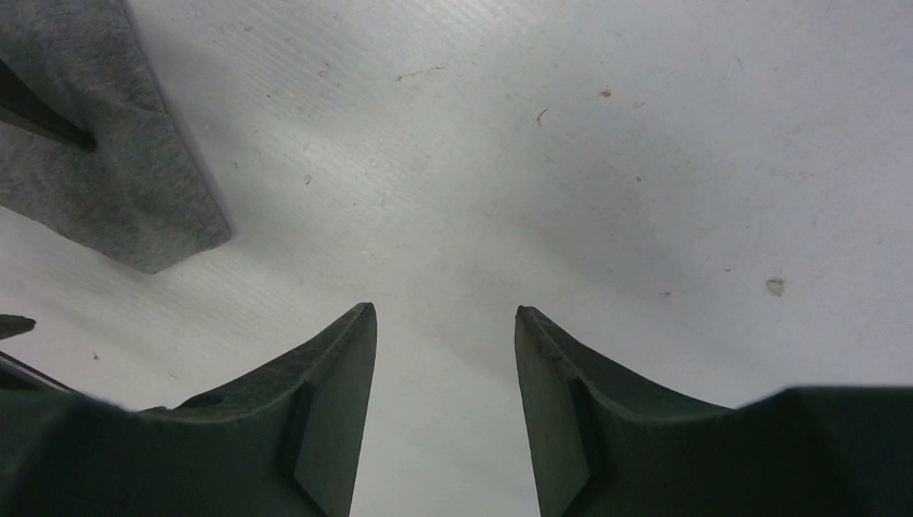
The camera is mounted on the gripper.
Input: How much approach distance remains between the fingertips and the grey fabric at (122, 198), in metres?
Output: The grey fabric at (122, 198): 0.098 m.
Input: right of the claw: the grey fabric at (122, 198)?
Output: no
